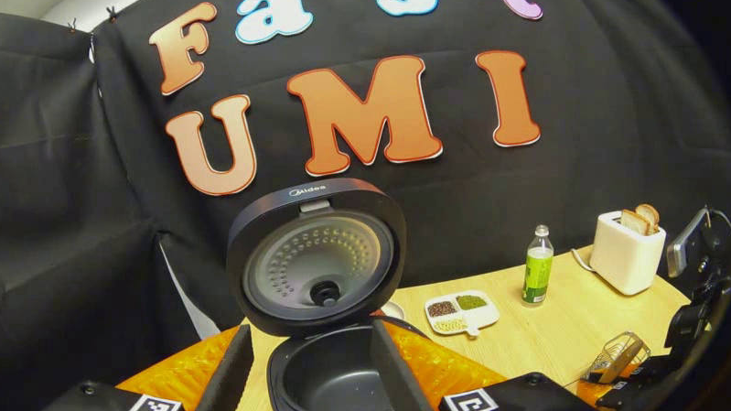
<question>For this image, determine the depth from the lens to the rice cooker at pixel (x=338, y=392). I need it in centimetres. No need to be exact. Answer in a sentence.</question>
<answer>The rice cooker at pixel (x=338, y=392) appears at a camera distance of 37cm.</answer>
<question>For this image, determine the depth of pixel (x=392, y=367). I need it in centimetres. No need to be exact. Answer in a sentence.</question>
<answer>Pixel (x=392, y=367) appears at a camera distance of 11cm.</answer>
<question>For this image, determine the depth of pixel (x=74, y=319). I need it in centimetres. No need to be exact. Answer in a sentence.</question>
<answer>Pixel (x=74, y=319) appears at a camera distance of 42cm.</answer>
